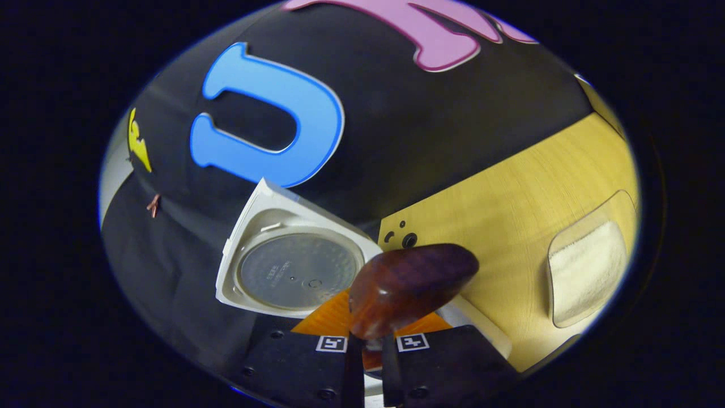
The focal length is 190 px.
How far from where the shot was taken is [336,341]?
2.45 inches

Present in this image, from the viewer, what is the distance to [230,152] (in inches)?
9.71

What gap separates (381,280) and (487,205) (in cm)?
42.4

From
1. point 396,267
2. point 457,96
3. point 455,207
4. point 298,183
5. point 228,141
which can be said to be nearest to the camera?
point 396,267

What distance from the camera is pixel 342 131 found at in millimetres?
254

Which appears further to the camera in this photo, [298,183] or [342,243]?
[298,183]

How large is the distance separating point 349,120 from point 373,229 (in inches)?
16.15

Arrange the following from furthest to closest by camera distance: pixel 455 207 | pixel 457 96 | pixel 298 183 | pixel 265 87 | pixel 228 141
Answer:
pixel 455 207 > pixel 298 183 > pixel 228 141 > pixel 457 96 > pixel 265 87

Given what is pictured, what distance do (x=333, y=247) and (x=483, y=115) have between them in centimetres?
34.0

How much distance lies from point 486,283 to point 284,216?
368mm

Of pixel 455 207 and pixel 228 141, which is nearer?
pixel 228 141

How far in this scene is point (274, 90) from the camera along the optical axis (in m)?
0.171

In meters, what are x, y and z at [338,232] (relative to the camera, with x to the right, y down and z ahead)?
(-0.028, 0.030, 0.208)

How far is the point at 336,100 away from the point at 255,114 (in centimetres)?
12.5

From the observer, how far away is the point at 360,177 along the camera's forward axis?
1.176ft

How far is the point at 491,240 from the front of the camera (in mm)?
314

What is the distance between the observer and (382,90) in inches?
7.52

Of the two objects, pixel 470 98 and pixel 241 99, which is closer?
pixel 241 99

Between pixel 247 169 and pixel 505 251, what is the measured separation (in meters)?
0.537

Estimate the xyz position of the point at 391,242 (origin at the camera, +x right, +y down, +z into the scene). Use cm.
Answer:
(9.0, 11.9, 57.3)

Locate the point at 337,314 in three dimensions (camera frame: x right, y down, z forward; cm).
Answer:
(-1.6, 7.1, 9.2)

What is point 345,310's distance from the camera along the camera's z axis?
0.097 m

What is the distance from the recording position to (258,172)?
0.990 feet
